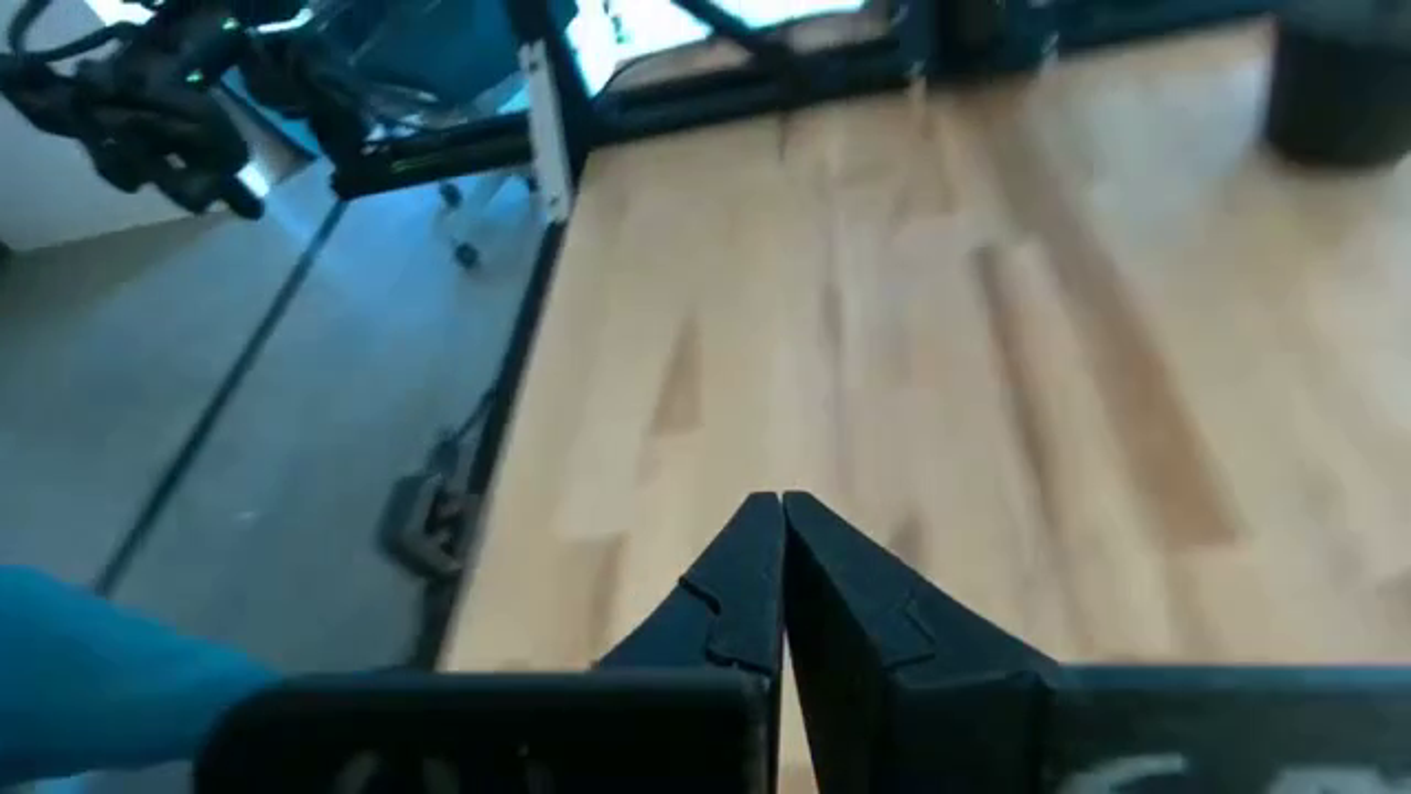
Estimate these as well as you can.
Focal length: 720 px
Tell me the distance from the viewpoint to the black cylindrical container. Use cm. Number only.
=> 40.0
